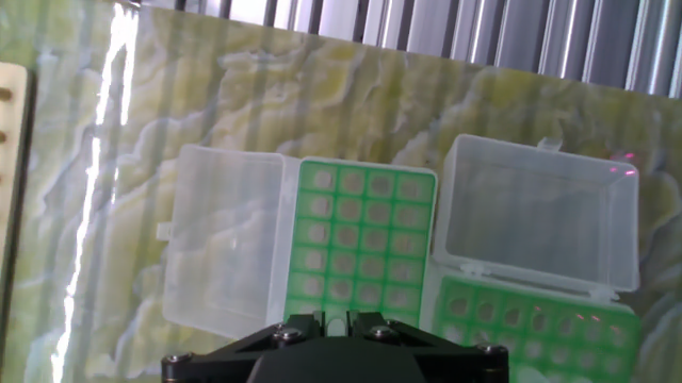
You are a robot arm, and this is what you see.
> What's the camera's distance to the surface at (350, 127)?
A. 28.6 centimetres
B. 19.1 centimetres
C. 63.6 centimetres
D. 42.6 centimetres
D
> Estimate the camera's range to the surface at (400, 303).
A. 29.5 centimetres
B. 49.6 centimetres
A
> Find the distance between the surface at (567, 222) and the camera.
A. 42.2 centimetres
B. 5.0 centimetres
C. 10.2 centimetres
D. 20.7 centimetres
A
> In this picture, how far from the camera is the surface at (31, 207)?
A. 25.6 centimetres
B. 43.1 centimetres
B
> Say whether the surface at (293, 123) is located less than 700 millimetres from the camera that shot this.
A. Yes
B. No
A
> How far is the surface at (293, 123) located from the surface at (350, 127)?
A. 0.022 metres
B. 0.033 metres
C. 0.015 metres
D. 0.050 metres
D
